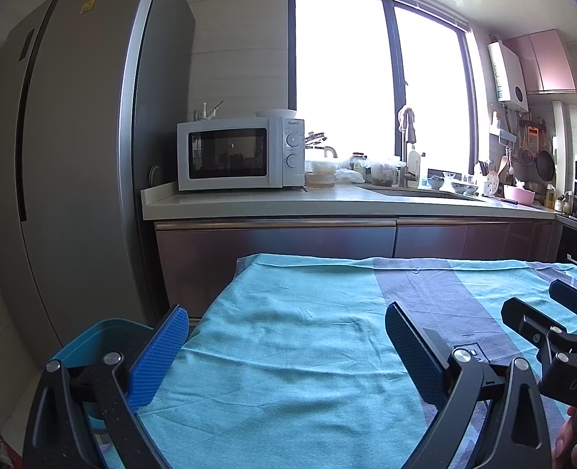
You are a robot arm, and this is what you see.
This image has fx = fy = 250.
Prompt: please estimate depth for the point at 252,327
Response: 277 millimetres.

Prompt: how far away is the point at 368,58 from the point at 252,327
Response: Best guess: 1607 millimetres.

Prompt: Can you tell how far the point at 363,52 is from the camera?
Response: The camera is 1168 millimetres from the point at 363,52.

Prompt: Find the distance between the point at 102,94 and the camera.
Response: Its depth is about 425 millimetres.

